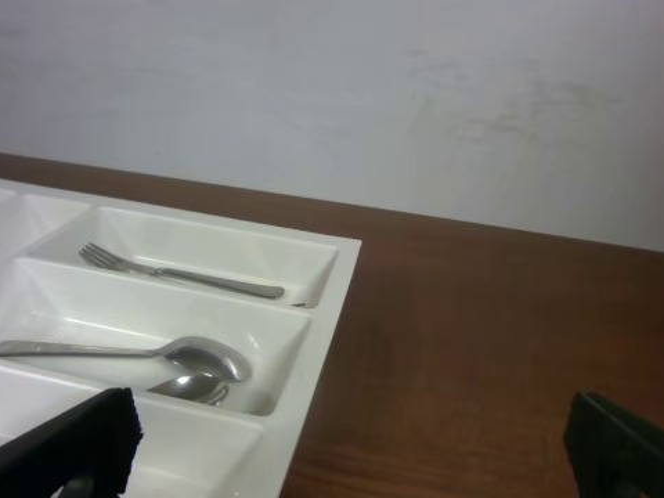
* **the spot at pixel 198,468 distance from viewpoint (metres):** 0.256
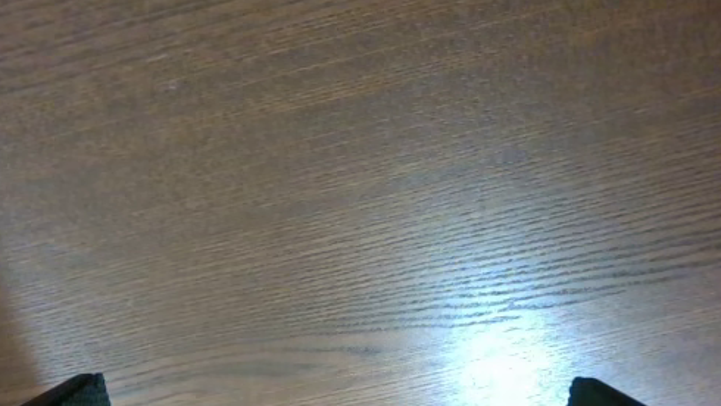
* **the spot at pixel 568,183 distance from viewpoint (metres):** 0.237
